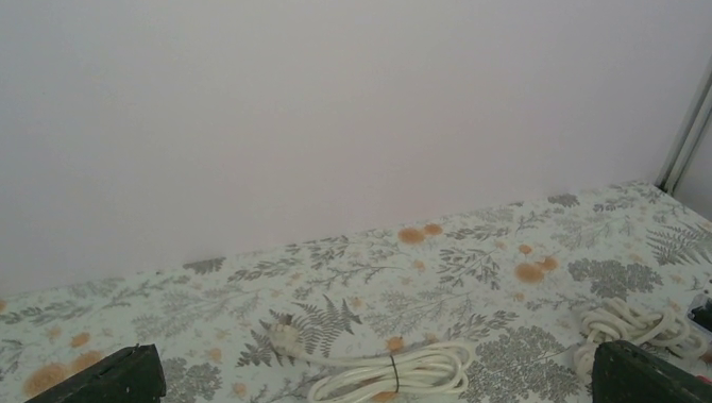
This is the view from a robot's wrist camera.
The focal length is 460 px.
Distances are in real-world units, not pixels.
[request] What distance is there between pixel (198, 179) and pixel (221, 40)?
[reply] Approximately 0.179 metres
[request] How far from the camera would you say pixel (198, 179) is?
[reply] Approximately 0.591 metres
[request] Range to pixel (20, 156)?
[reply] Approximately 0.510 metres
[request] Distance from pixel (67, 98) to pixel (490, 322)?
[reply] Approximately 0.549 metres
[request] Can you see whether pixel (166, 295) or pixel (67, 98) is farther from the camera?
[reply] Pixel (166, 295)
